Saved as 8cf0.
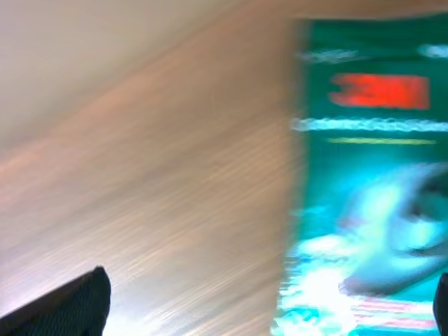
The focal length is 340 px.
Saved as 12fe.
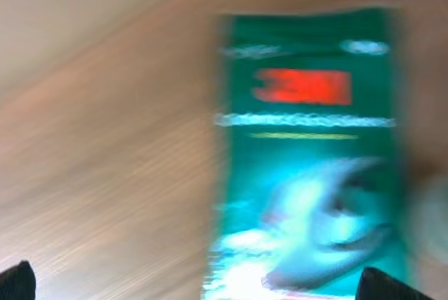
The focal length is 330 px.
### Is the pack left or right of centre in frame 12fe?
right

